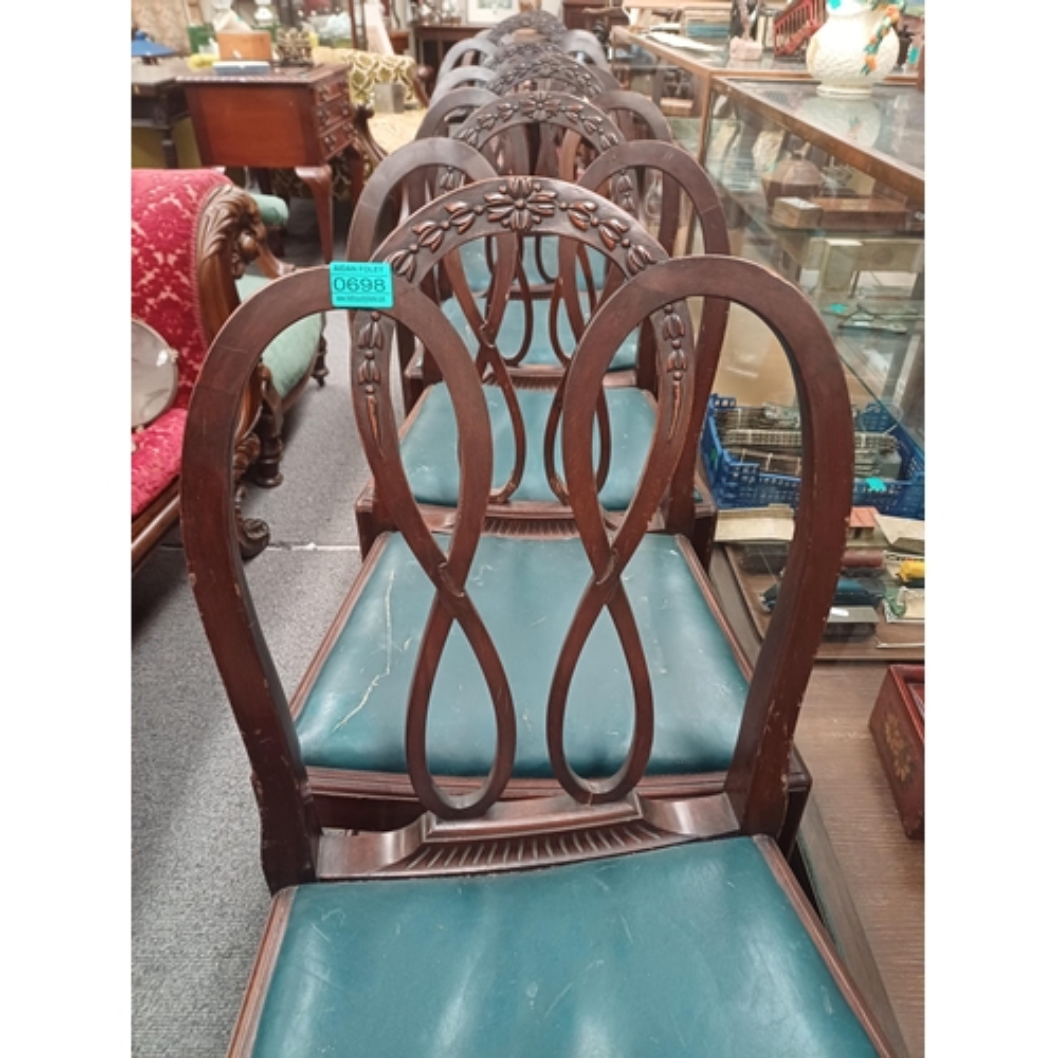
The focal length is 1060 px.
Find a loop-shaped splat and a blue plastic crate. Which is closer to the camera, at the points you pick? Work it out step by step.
Loop-shaped splat: at (424, 540), depth ≈ 76.9 cm
Blue plastic crate: at (788, 487), depth ≈ 151.6 cm
Compare the depths: 76.9 < 151.6
Answer: loop-shaped splat
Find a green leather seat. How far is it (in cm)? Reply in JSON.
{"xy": [530, 659], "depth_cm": 100.7}
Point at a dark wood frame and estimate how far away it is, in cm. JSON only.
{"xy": [375, 422], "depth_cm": 76.1}
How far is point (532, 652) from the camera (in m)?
1.015
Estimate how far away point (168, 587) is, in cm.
175.5
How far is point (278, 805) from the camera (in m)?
0.815
